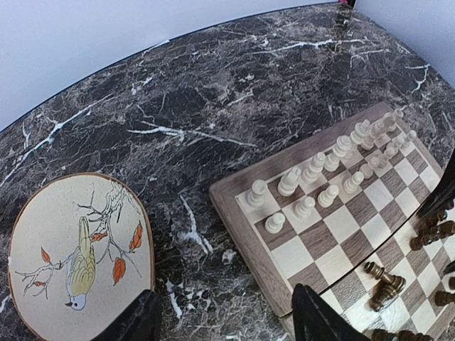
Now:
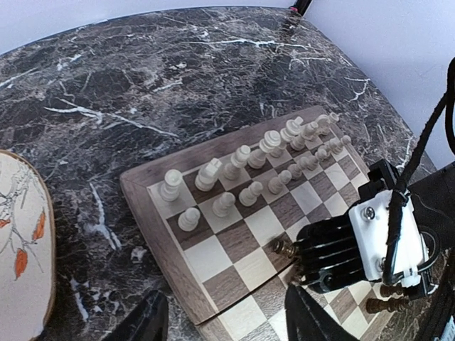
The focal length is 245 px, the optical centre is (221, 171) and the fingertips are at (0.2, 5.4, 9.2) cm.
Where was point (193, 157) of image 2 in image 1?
[273, 165]
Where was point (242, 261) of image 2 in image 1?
[323, 258]
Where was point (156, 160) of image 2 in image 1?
[241, 171]
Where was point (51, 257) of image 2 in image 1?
[150, 263]
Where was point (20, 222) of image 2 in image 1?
[117, 235]
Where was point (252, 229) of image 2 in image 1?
[331, 228]
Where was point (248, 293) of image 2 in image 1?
[327, 287]
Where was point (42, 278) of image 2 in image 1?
[140, 282]
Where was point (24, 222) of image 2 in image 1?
[121, 234]
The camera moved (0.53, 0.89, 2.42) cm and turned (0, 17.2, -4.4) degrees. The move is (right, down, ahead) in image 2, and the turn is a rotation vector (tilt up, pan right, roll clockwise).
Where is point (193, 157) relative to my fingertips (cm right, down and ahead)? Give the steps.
In image 1: (273, 165)
Lens distortion: small
Without the rotation = (273, 165) rotated by (0, -17.2, 4.4) degrees = (199, 166)
Disparity in y = 166 - 157 = 9 px, too small to triangulate
Depth ≈ 23.1 cm
Right of the camera = (x - centre x) · depth / focal length = (193 - 221) · 23.1 / 245 = -2.6 cm
Down from the camera = (y - centre y) · depth / focal length = (157 - 171) · 23.1 / 245 = -1.3 cm
Offset = (right, down, depth) - fingertips = (-2.6, -1.3, 23.1) - (0.2, 5.4, 9.2) = (-2.8, -6.7, 13.9) cm
Would closing now pinch that exact spot? no
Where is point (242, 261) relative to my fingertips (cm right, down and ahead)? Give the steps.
In image 1: (323, 258)
Lens distortion: too large to triangulate
Depth ≈ 19.7 cm
Right of the camera ≈ 1.8 cm
Down from the camera ≈ 7.6 cm
Offset = (right, down, depth) - fingertips = (1.8, 7.6, 19.7) - (0.2, 5.4, 9.2) = (1.6, 2.2, 10.5) cm
Would closing now pinch that exact spot? no
